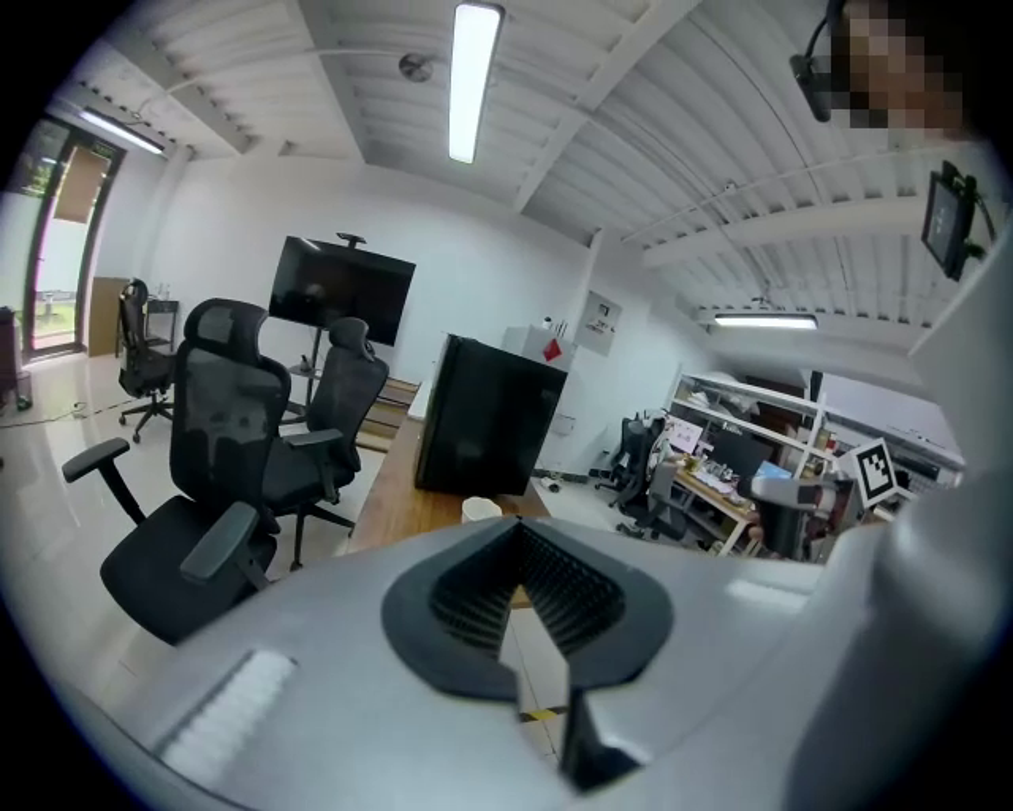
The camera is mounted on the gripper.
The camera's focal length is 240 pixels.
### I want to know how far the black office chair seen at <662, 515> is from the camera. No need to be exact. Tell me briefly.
The depth is 137 cm.

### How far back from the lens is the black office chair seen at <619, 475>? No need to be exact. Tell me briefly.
Its depth is about 257 cm.

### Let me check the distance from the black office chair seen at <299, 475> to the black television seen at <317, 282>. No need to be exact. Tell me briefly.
~156 cm

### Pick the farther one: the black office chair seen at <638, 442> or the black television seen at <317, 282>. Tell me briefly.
The black office chair, I'd say.

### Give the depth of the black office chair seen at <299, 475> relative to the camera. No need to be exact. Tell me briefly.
It's roughly 80 cm from the lens.

